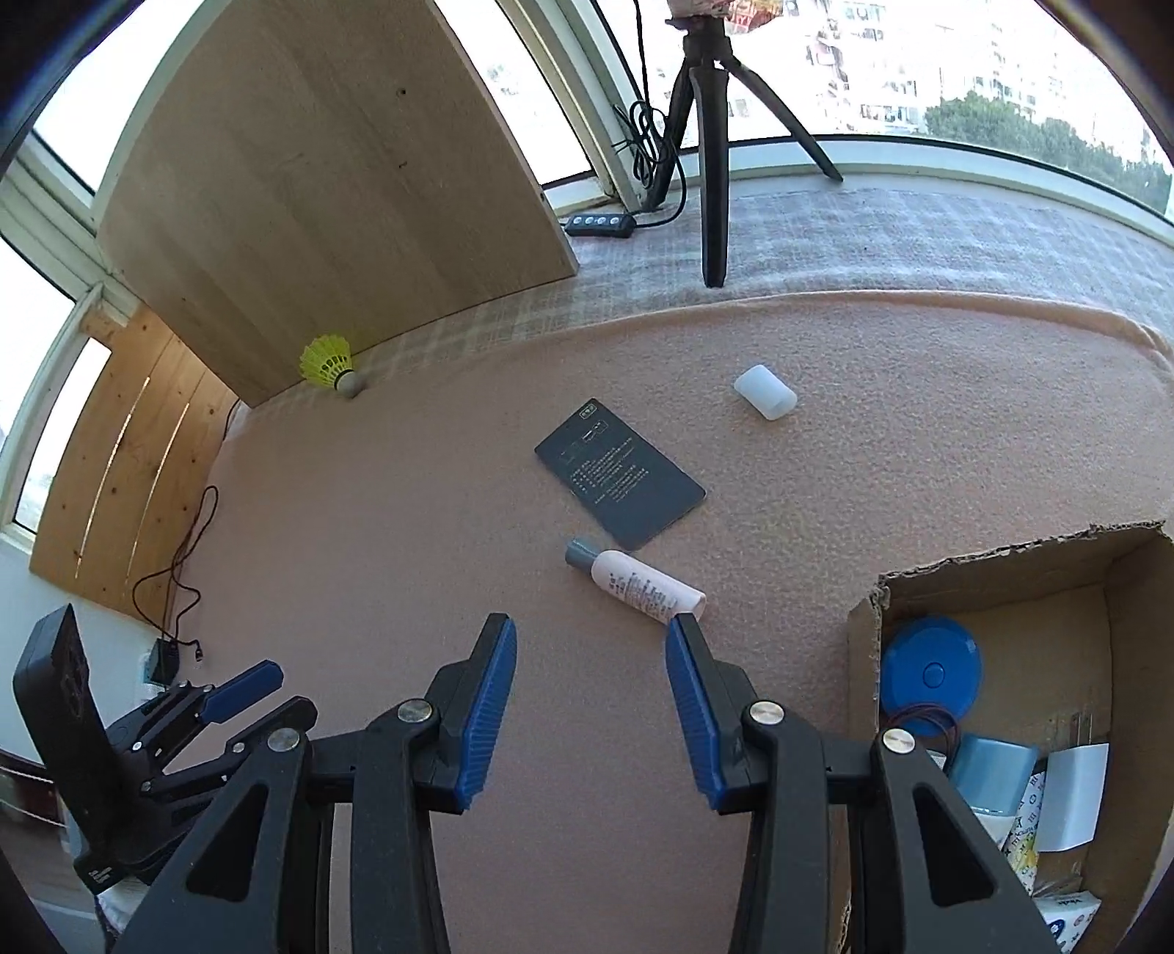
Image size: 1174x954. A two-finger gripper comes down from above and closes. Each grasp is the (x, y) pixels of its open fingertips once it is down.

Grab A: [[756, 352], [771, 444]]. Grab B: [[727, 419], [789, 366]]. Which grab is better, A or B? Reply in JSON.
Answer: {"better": "B", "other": "slips"}

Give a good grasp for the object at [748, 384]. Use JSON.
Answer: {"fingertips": [[729, 363], [808, 433]]}

